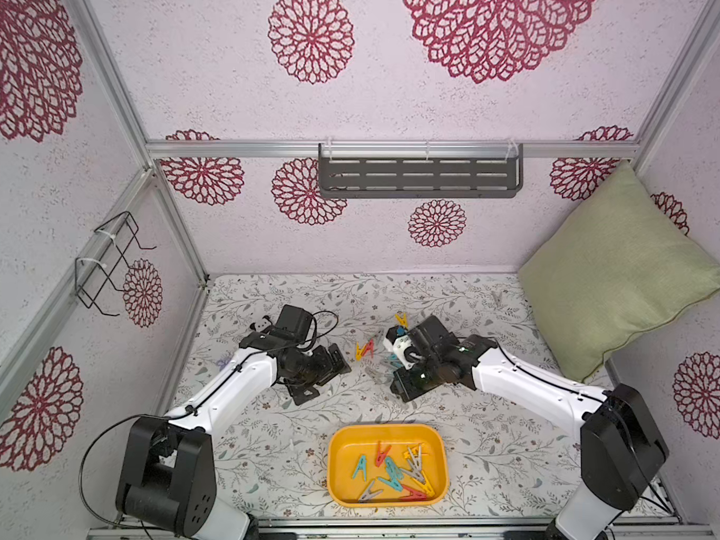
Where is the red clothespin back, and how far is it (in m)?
(382, 453), 0.873 m
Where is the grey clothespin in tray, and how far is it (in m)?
(366, 495), 0.816 m
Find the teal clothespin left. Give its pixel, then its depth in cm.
(362, 464), 85.4 cm
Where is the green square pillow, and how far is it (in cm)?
(618, 267), 87.3 cm
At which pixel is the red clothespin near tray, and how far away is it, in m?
(413, 495), 0.818 m
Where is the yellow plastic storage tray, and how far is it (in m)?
(369, 465), 0.861 m
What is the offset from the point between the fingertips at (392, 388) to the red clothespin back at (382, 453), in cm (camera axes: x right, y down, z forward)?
-2.2, 14.8, 1.0
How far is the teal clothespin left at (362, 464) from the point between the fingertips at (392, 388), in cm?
17.7
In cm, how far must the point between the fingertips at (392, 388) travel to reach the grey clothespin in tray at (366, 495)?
22.7
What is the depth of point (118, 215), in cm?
83.8
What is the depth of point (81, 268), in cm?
73.6
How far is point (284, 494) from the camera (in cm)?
82.8
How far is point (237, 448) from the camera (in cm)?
89.4
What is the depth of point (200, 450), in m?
0.43
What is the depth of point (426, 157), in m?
0.95
